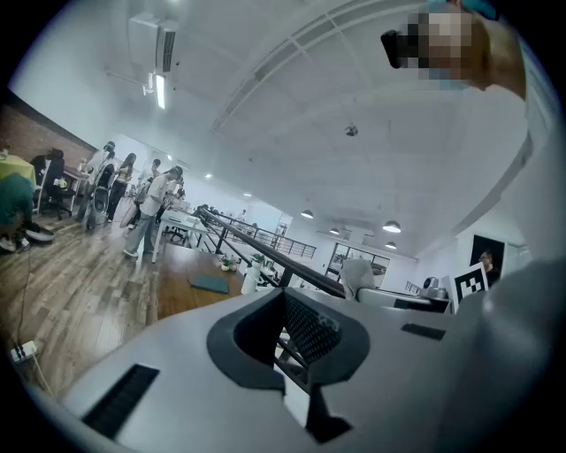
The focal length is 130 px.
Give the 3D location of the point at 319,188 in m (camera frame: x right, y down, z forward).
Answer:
(1.516, -1.381, 5.064)

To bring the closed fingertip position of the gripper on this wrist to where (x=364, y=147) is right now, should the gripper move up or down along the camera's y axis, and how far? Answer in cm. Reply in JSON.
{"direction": "up", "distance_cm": 177.5}

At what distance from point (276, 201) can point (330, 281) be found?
16.373 ft

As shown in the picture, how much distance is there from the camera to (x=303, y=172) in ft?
14.55

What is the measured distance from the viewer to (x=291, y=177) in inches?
197.36

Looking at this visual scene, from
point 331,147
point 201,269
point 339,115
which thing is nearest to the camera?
point 201,269

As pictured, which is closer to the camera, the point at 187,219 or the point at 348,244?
the point at 187,219

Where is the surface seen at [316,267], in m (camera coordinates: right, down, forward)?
(1.648, 2.058, 6.025)

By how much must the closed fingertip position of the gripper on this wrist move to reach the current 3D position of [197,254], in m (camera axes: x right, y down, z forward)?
(-0.741, 0.214, 0.944)

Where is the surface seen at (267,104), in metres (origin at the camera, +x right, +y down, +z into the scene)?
(-0.280, -2.476, 2.234)

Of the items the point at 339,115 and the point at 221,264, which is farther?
the point at 339,115

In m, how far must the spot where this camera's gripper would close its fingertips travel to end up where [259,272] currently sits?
0.72

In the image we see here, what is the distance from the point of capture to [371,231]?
553.3cm

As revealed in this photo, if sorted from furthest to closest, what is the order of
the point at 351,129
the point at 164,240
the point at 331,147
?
1. the point at 331,147
2. the point at 164,240
3. the point at 351,129

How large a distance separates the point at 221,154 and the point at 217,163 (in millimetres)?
308

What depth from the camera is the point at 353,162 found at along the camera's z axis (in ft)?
10.09

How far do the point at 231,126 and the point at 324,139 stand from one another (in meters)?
2.50

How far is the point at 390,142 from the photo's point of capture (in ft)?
6.66

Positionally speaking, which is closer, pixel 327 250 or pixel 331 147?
pixel 331 147

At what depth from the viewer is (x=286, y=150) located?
11.869ft

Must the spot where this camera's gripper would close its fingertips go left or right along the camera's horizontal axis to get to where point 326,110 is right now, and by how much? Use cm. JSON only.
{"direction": "right", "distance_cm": 85.5}

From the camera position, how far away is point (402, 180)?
9.005ft

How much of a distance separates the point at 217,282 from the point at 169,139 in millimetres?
4467

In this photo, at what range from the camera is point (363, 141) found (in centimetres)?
234.5

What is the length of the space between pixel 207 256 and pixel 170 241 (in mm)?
2462

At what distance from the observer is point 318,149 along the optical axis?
10.244ft

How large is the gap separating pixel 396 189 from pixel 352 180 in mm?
1399
